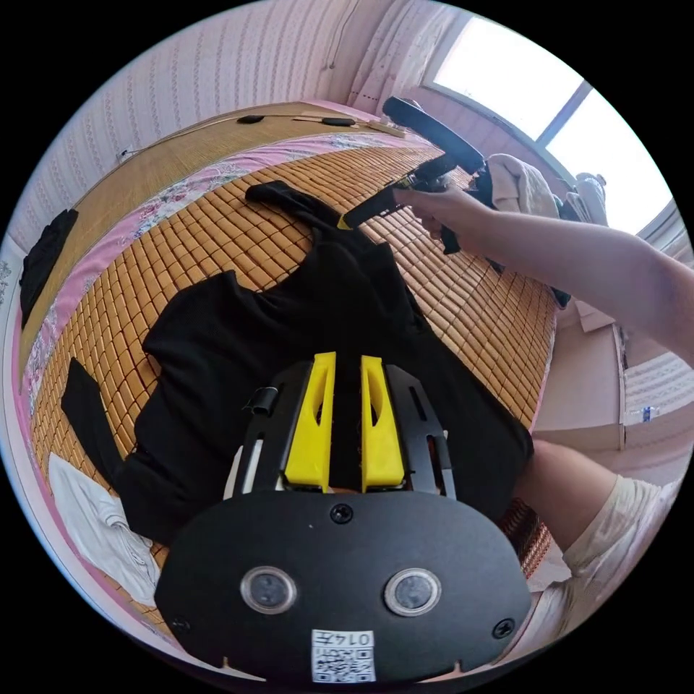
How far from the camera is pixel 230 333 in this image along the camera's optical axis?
0.215 m

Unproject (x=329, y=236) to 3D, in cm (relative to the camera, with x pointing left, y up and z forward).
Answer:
(3.2, 18.5, 29.2)

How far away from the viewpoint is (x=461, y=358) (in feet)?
0.972

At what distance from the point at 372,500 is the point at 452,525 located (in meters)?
0.025

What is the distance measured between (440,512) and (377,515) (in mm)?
18

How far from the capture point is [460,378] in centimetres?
28.2

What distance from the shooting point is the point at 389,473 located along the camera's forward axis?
0.061m

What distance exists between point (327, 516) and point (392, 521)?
0.018 metres

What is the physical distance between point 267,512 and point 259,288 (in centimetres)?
26.5

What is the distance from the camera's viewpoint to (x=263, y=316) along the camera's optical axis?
225 mm

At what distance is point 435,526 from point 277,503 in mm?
45

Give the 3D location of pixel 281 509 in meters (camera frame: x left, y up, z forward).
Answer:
(0.019, -0.044, 0.046)

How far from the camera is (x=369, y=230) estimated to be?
1.082 ft

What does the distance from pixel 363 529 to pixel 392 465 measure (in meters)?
0.026

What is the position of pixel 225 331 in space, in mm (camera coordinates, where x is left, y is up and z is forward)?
(145, 26, 213)

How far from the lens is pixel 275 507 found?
1.80 inches

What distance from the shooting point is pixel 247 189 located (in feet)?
0.932

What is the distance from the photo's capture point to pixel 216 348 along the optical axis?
0.205m
